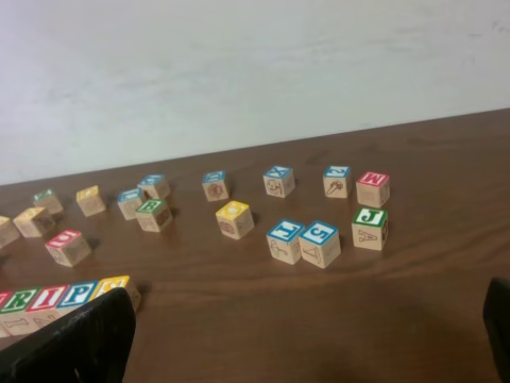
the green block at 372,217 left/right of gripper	right
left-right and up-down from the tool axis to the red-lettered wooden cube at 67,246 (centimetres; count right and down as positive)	[-27, 15]
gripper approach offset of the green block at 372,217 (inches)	9
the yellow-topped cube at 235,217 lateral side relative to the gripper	left
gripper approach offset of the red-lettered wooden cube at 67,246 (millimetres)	257
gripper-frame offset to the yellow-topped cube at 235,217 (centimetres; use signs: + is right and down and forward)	[-8, 12, 27]
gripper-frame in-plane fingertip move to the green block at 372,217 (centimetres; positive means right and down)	[7, 10]
